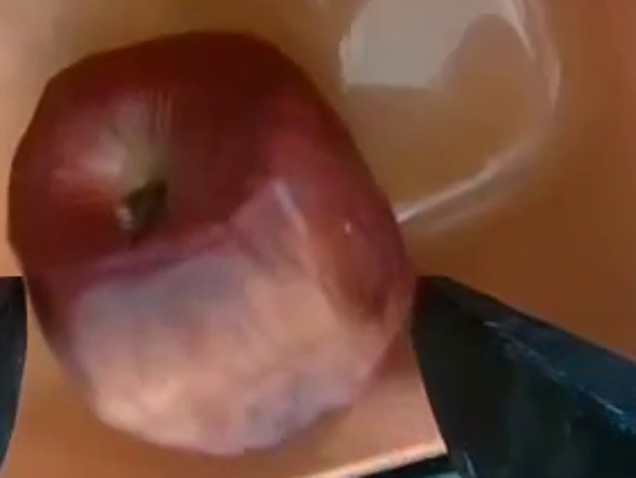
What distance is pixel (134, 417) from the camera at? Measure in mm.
111
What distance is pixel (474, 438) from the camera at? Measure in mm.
98
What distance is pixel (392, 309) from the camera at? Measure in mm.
121
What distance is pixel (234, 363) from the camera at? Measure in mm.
109
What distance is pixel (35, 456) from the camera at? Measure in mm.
179
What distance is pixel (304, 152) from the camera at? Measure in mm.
108
